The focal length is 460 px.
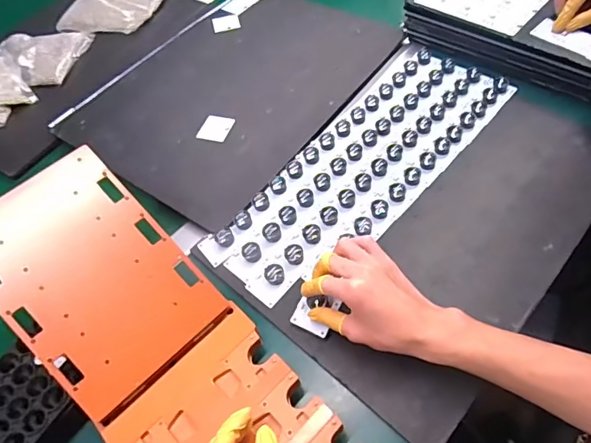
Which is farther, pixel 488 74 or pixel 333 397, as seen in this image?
pixel 488 74

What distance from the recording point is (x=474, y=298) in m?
0.500

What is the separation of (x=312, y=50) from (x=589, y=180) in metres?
0.467

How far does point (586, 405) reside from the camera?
15.09 inches

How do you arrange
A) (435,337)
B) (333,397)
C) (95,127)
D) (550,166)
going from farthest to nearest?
1. (95,127)
2. (550,166)
3. (333,397)
4. (435,337)

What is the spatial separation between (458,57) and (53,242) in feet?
2.040

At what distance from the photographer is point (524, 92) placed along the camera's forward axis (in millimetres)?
657

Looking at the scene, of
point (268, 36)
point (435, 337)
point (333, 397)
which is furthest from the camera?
point (268, 36)

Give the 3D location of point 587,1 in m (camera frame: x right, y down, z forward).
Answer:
(0.407, -0.307, 0.601)

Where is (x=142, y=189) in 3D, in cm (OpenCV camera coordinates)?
(-20.5, -4.5, 65.0)

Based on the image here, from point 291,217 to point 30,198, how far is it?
0.281 m

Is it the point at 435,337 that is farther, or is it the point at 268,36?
the point at 268,36

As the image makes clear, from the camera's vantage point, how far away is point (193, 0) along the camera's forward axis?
94.8 centimetres

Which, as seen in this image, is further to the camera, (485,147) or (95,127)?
(95,127)

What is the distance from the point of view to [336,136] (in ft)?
2.174

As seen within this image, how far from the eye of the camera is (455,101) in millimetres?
661

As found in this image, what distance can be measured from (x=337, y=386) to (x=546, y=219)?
323 millimetres

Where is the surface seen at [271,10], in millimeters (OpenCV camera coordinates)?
(-43, -393, 855)

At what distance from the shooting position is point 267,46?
79.2cm

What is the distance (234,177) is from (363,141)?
0.187 metres

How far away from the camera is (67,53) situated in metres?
0.865

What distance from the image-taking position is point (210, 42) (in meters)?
0.820

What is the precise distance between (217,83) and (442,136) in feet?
1.213
